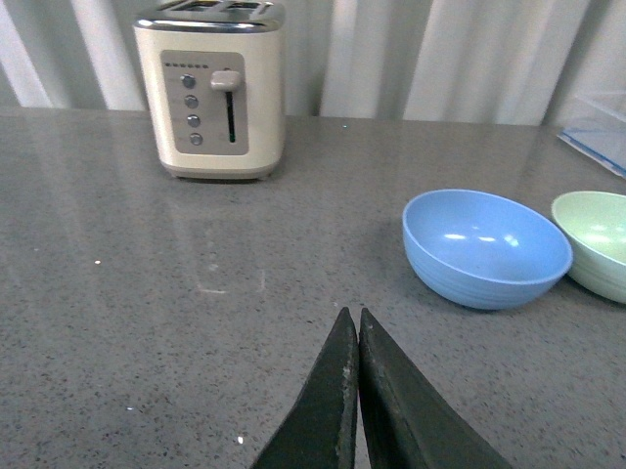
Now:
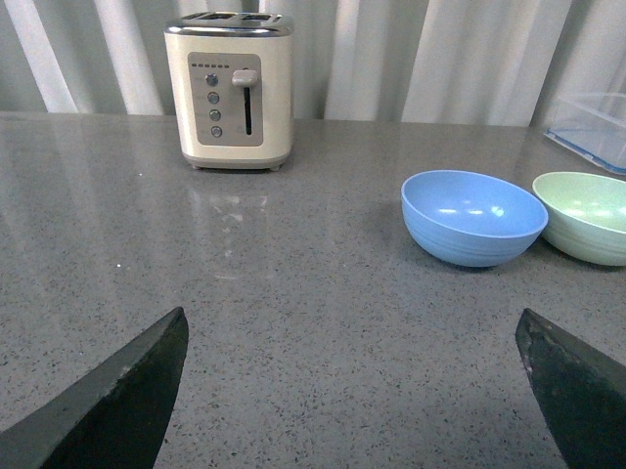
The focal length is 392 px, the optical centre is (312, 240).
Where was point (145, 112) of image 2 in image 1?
[125, 107]
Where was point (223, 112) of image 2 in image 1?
[203, 118]
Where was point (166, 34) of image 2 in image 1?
[136, 28]
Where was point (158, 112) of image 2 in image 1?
[140, 108]
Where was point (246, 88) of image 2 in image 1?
[228, 92]
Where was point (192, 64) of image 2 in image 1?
[165, 64]
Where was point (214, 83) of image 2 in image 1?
[192, 85]
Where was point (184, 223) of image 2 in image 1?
[157, 247]
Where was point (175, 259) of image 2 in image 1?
[143, 295]
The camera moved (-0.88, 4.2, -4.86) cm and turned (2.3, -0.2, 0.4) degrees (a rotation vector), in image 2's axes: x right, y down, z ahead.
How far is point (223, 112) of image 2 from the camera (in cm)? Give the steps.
Same point in image 1: (203, 118)
Lens distortion: small
Without the rotation = (203, 118) rotated by (-2.3, 0.2, -0.4) degrees = (205, 136)
Shift in y = 136 - 112 = 24 px
Pixels from centre = 136 - 240 = -104 px
Depth = (focal length · move down - pixels from centre · move ahead) / shift = (392 · 4.2 - (-104) · (-4.86)) / 24 = (1646.4 - 505.44) / 24 = 1140.96 / 24 = 47.5 cm
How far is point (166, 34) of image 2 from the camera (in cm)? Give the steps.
Same point in image 1: (136, 28)
Lens distortion: small
Without the rotation = (136, 28) rotated by (-2.3, 0.2, -0.4) degrees = (140, 49)
Shift in x = 140 - 166 = -26 px
Pixels from centre = 140 - 312 = -172 px
Depth = (focal length · move right - pixels from centre · move ahead) / shift = (392 · (-0.88) - (-172) · (-4.86)) / (-26) = (-344.96 - 835.92) / (-26) = -1180.88 / (-26) = 45.4 cm
